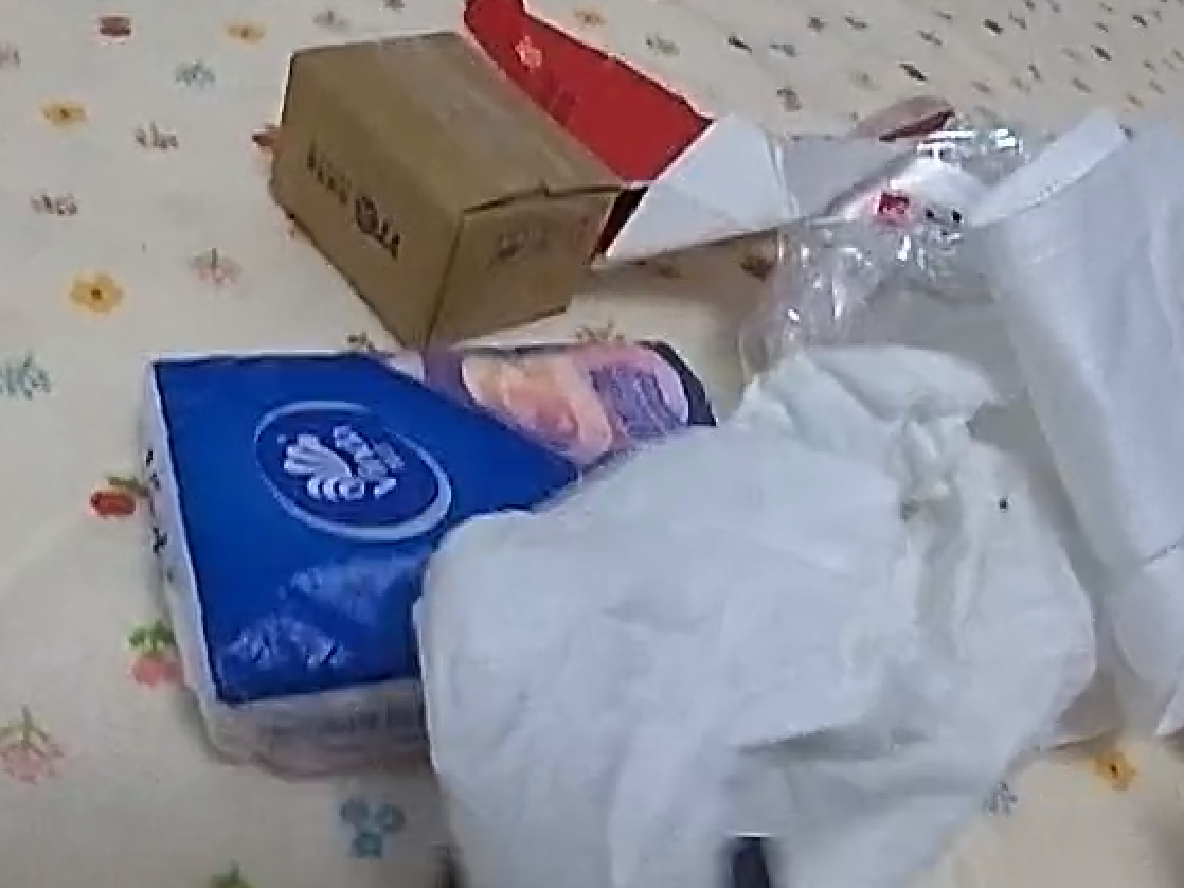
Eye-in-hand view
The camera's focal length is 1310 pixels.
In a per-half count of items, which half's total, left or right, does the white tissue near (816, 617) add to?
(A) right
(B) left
A

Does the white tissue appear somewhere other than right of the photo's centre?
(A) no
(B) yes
A

